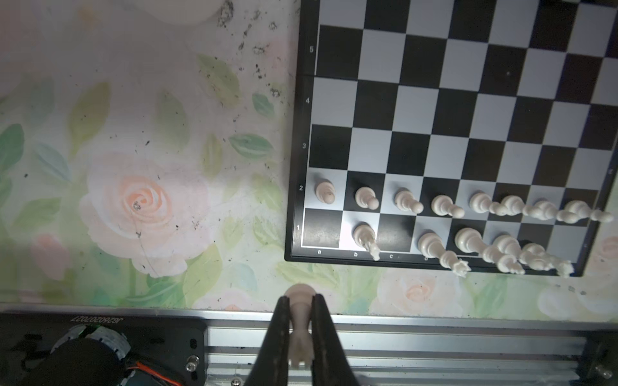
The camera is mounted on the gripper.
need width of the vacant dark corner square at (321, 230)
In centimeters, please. roughly 3.1cm
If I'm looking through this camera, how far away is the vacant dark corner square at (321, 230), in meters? 0.184m or so.
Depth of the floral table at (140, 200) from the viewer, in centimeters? 19.1cm from the camera.
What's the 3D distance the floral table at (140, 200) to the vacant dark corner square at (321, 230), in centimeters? 16.0cm or so.
